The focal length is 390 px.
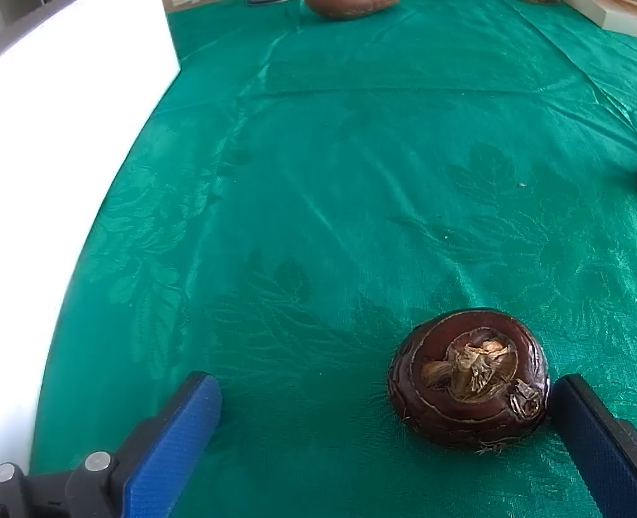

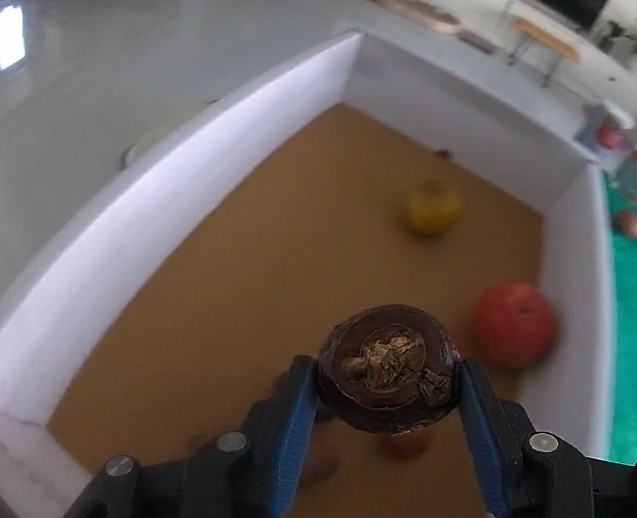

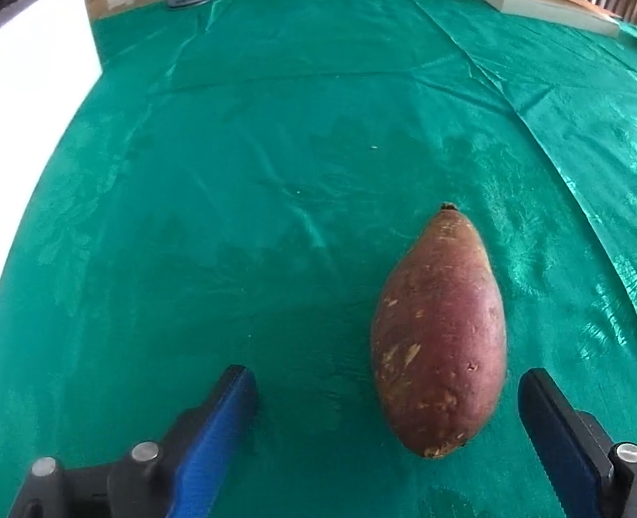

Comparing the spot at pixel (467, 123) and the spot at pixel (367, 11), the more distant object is the spot at pixel (367, 11).
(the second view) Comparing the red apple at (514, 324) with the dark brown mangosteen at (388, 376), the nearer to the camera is the dark brown mangosteen.
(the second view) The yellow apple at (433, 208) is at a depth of 0.328 metres.
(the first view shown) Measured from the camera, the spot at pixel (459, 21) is 0.292 metres away.
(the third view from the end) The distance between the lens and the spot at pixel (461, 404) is 0.087 metres.
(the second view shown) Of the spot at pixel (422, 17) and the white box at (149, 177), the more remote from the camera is the spot at pixel (422, 17).
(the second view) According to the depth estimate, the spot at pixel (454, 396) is 0.107 metres from the camera.
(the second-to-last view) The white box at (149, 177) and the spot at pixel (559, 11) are 3.005 metres apart.
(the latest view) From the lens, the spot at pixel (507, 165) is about 0.189 metres away.
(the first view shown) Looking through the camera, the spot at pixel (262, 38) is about 0.297 metres away.
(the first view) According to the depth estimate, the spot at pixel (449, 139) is 0.180 metres from the camera.
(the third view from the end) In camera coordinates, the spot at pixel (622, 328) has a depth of 0.108 metres.
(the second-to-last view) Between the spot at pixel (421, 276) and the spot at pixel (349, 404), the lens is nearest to the spot at pixel (349, 404).
